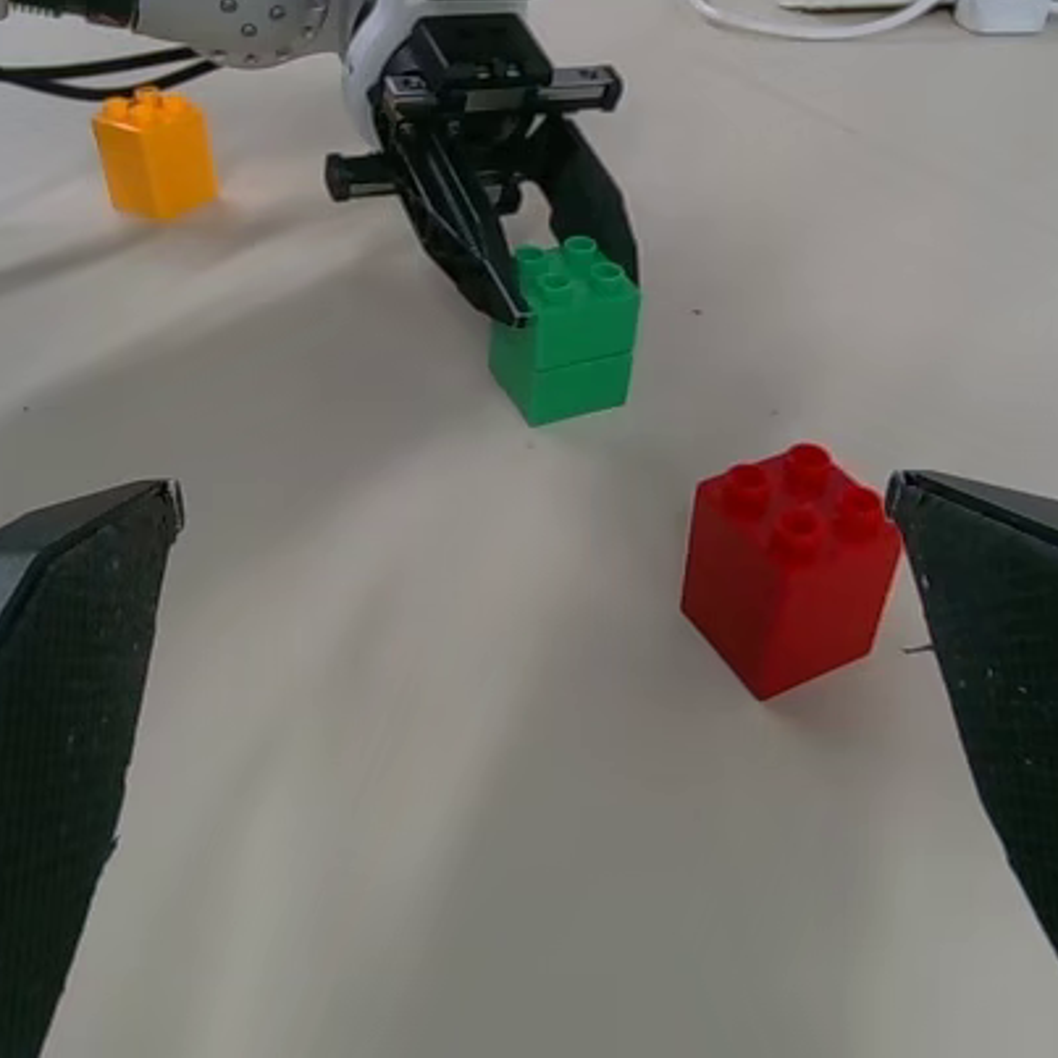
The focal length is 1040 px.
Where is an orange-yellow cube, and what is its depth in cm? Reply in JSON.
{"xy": [156, 150], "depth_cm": 41.0}
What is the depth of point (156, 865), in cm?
20.0
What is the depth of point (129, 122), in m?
0.41
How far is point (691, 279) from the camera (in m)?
0.36
